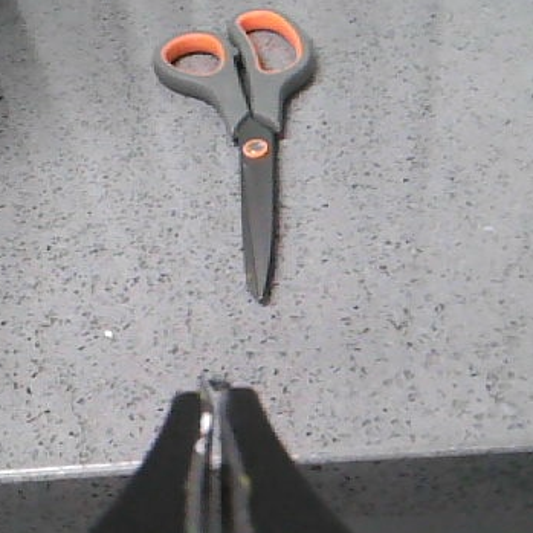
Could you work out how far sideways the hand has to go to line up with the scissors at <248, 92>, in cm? right 1.9 centimeters
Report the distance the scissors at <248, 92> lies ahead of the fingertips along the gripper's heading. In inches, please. 10.3 inches
